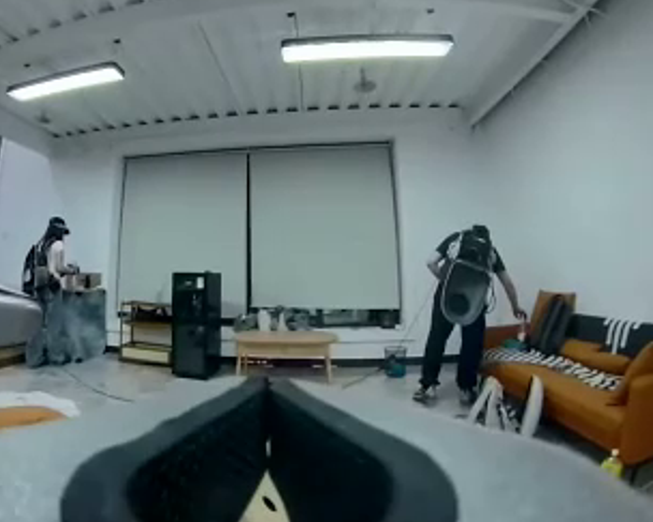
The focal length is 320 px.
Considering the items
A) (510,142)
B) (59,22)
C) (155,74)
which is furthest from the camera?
(510,142)

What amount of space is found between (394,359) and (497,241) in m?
1.785

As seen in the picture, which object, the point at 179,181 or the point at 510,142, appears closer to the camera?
the point at 510,142

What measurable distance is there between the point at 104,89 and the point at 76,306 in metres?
2.441

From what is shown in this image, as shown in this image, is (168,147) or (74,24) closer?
(74,24)

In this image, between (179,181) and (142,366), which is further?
(179,181)

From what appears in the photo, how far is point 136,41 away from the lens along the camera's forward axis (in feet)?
6.536

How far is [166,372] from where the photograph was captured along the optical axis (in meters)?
3.111

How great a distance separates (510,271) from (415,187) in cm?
141.8

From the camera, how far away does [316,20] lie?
208.4 cm

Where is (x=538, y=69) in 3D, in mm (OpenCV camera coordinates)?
(2056, -1681, 2544)

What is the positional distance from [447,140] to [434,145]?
0.609ft

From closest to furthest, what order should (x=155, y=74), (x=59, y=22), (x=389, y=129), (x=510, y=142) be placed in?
(x=59, y=22) < (x=155, y=74) < (x=510, y=142) < (x=389, y=129)

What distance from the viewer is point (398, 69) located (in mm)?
2900

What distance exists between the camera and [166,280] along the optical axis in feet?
12.473

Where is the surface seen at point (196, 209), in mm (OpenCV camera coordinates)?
(-1638, -638, 3849)

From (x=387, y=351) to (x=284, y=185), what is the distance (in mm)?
2261

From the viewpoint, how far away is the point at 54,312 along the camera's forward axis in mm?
2843

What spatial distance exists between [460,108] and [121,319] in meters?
5.001

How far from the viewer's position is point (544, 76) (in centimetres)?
248.1

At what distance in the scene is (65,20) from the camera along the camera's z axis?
1.542 meters

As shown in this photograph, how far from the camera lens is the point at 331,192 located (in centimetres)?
394.2

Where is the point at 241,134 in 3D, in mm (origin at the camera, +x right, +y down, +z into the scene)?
(-1010, -1546, 3661)
